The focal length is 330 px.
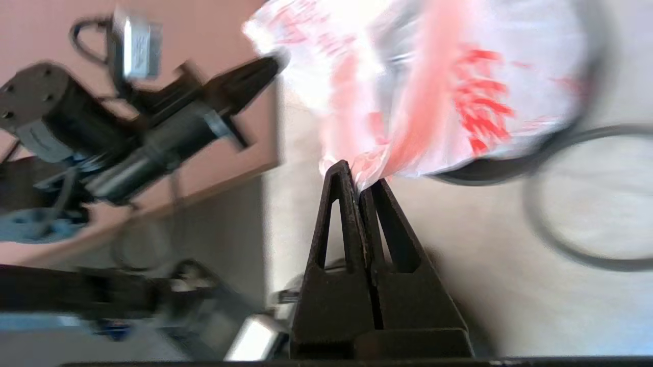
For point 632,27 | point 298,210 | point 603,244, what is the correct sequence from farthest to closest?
point 298,210 > point 603,244 > point 632,27

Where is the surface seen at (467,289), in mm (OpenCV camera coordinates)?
(327, 250, 765)

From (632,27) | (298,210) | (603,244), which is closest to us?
(632,27)

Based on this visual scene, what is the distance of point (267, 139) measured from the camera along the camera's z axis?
0.921 meters

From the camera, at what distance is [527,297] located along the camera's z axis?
0.683 metres

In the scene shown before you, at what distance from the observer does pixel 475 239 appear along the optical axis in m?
0.711

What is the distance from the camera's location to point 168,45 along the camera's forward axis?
2.096ft

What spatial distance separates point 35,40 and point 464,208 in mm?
808

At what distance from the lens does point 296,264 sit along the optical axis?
113.8 cm

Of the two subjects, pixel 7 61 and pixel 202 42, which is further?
pixel 202 42

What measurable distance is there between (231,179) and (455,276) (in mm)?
618

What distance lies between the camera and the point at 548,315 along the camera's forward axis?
0.668 metres

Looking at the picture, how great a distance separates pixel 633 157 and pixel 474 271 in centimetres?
36.8

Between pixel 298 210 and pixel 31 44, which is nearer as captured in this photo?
pixel 31 44

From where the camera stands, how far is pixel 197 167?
78.2 cm

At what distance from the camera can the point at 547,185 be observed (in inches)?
23.17

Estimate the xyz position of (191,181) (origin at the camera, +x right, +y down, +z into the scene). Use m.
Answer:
(-0.330, -0.007, 0.779)

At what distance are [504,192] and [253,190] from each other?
0.779 meters

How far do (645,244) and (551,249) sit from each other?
13.4cm

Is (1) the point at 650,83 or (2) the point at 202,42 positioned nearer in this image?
(1) the point at 650,83

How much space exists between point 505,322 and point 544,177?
0.360 m

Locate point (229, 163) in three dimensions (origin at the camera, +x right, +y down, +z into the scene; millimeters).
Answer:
(-256, -54, 846)

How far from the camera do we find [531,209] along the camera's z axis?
619 mm
